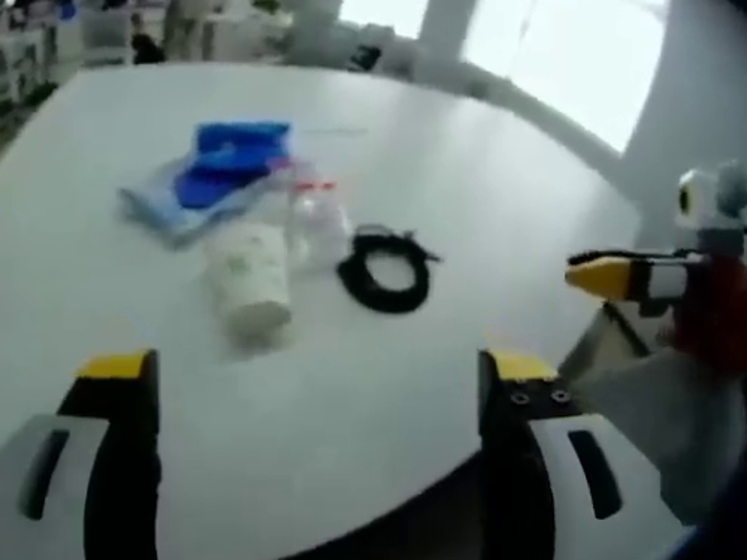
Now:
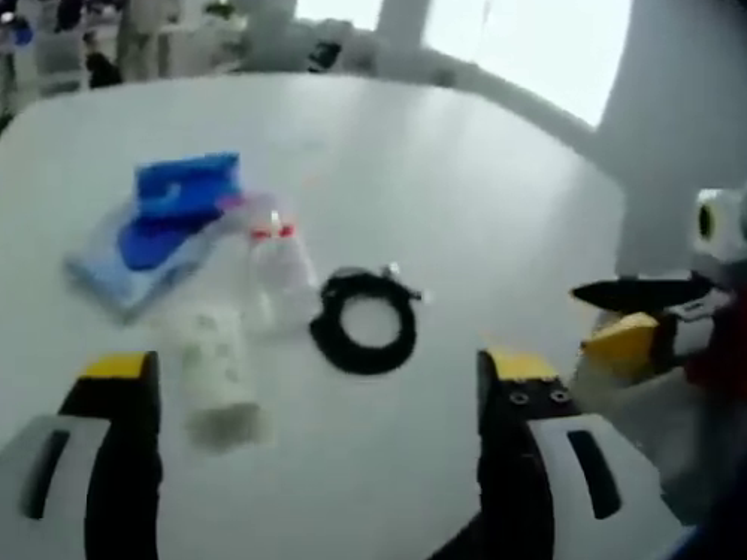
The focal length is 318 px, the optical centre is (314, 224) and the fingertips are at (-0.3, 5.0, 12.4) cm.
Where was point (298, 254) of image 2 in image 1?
[335, 205]
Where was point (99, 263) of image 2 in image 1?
[156, 199]
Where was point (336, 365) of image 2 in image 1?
[359, 300]
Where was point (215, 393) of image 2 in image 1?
[260, 293]
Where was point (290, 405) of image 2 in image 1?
[316, 326]
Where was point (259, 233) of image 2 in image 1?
[303, 186]
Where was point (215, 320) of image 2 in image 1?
[263, 241]
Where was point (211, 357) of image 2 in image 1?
[258, 267]
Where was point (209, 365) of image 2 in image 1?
[256, 273]
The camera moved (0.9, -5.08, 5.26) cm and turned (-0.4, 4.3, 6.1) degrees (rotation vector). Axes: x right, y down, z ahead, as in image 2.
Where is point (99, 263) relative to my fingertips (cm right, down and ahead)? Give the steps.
Match in image 1: (156, 199)
Lens distortion: too large to triangulate
Depth by eye ≈ 26.8 cm
Right of the camera ≈ -21.9 cm
Down from the camera ≈ 4.0 cm
From the fingertips = (right, down, depth) - fingertips = (-21.9, 4.0, 26.8) - (-0.3, 5.0, 12.4) = (-21.6, -1.0, 14.4) cm
Between the fingers? no
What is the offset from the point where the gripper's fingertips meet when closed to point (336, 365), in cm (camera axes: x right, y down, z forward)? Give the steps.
Match in image 1: (359, 300)
Lens distortion: too large to triangulate
Depth by eye ≈ 25.3 cm
Right of the camera ≈ 1.9 cm
Down from the camera ≈ 12.1 cm
From the fingertips = (right, down, depth) - fingertips = (1.9, 12.1, 25.3) - (-0.3, 5.0, 12.4) = (2.2, 7.1, 12.9) cm
Between the fingers? no
